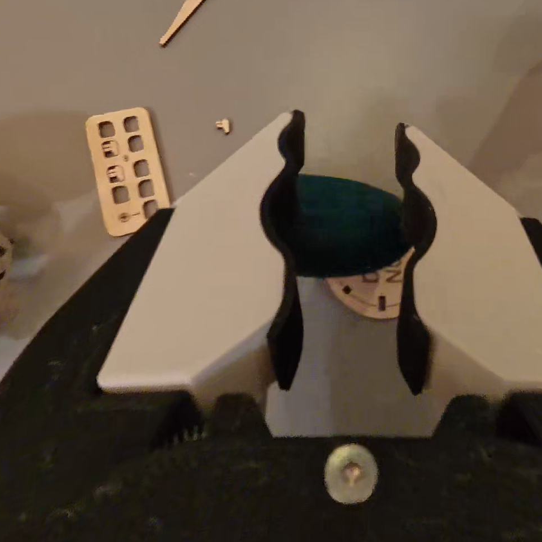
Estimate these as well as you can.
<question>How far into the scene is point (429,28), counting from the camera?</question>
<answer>213 millimeters</answer>
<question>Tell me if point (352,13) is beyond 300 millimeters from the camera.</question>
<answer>no</answer>
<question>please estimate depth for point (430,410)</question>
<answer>193 millimeters</answer>
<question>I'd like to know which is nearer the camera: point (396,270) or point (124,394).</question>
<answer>point (124,394)</answer>
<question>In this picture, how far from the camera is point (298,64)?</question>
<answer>209 millimeters</answer>
